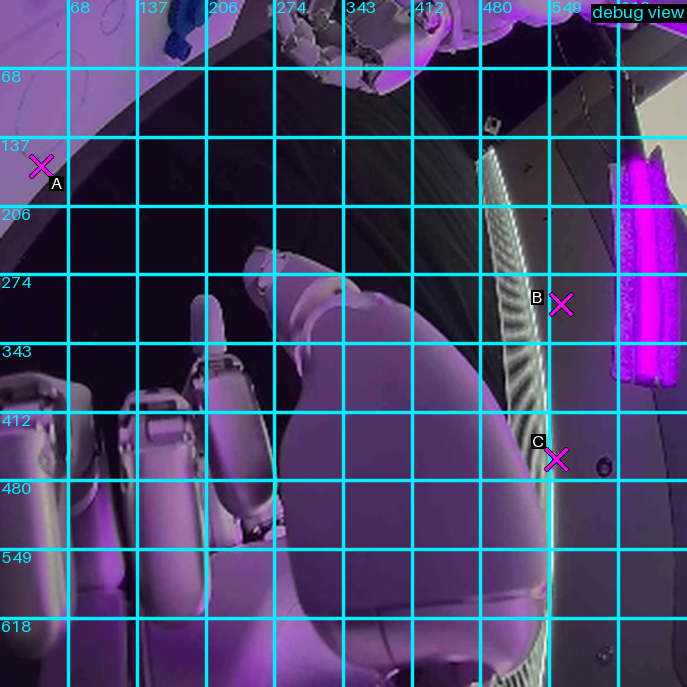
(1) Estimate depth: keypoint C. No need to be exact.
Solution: 1.4 m
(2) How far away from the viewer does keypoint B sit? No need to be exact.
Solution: 1.7 m
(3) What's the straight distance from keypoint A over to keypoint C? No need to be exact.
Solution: 1.9 m
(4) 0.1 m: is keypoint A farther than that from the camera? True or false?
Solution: true
